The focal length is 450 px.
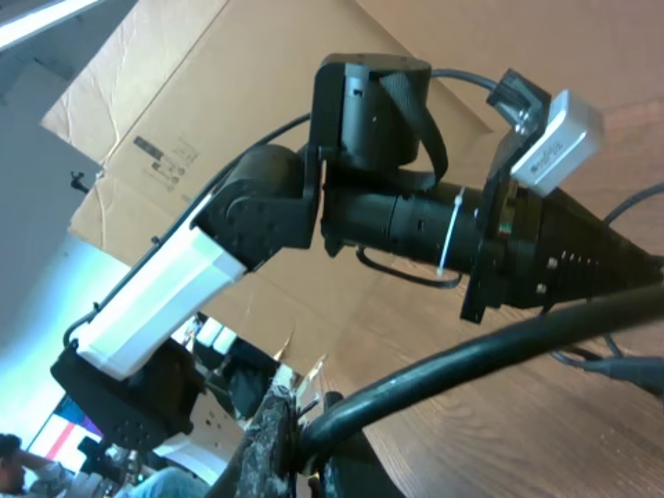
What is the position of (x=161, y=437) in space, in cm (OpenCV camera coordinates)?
(-15.9, 17.6, 41.2)

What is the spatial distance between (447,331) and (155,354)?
1.649 feet

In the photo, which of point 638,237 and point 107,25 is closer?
point 638,237

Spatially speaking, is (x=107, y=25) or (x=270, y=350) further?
(x=107, y=25)

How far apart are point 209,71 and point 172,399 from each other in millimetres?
793

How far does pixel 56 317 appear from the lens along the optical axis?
3.33 metres

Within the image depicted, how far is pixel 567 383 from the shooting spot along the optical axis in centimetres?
52.5

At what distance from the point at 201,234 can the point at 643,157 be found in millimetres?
633

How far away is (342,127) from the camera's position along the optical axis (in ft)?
0.90

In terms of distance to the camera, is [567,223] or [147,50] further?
[147,50]

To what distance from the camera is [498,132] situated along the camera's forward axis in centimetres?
105.3

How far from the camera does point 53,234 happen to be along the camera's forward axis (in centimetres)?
327.2

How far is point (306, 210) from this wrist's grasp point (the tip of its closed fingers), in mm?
199

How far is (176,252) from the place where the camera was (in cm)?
32.8

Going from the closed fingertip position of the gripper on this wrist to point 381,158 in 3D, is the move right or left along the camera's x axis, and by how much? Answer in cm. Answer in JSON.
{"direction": "right", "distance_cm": 3.2}

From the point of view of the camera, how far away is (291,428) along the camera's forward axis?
75 millimetres

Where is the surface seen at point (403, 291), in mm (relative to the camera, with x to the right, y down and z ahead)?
(155, 92, 991)

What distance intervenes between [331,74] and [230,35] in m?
0.86

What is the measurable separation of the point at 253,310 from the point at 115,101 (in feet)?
1.83

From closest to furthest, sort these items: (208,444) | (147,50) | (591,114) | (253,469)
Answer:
(253,469)
(591,114)
(208,444)
(147,50)

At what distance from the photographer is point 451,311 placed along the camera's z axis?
0.80m

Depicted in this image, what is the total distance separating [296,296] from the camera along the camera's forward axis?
3.584 feet

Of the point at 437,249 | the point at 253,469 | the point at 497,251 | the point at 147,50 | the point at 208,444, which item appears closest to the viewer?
the point at 253,469

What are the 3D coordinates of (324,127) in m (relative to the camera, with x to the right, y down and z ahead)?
(-0.005, -0.074, 0.274)

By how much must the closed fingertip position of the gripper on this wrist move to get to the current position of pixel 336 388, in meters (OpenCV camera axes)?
(0.013, 0.268, 0.887)

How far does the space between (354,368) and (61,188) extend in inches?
124.10

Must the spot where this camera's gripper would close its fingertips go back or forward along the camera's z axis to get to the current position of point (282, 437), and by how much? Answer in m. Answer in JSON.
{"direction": "back", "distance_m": 0.024}
